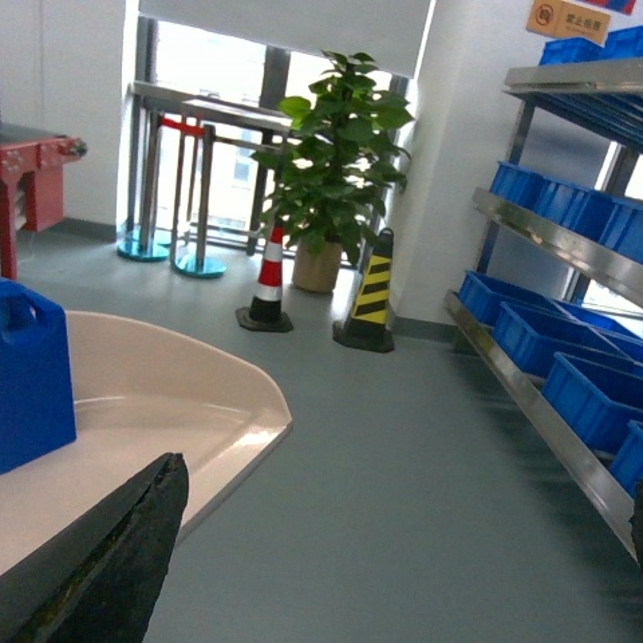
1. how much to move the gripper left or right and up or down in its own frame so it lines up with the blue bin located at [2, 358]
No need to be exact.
19 cm left, 7 cm down
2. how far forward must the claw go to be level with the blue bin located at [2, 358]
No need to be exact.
14 cm
